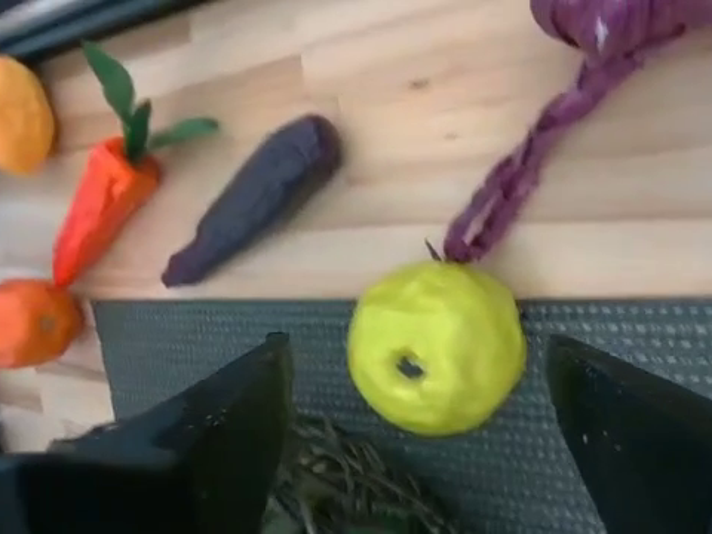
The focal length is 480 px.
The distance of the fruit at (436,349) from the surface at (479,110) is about 11.9 cm.
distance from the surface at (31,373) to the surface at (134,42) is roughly 32.6 cm
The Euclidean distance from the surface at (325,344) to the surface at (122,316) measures 19.1 cm.
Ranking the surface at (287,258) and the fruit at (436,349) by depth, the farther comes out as the surface at (287,258).
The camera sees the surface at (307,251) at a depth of 29.0 cm.
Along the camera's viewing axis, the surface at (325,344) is 28.9 cm out.
